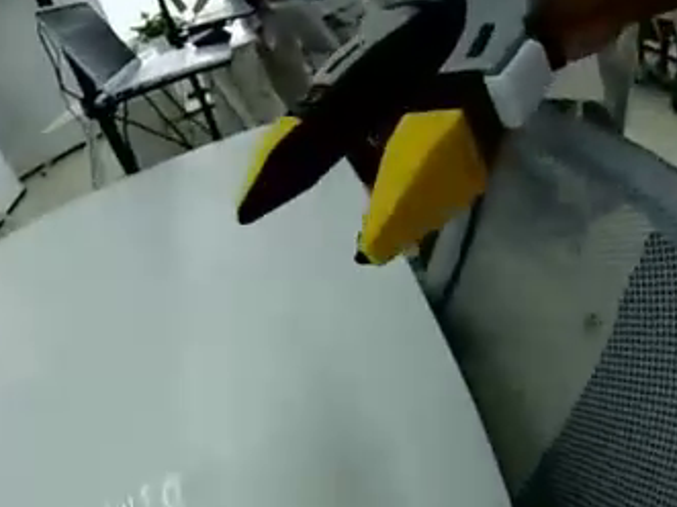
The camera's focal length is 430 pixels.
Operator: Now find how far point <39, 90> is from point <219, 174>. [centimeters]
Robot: around 443.5 cm
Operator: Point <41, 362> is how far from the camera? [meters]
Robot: around 0.381 m
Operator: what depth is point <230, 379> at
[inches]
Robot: around 12.6 in
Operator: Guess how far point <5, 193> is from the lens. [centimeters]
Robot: around 344.7 cm
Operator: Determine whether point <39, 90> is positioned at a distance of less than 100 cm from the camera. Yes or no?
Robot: no
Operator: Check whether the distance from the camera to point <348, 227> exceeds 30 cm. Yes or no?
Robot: yes
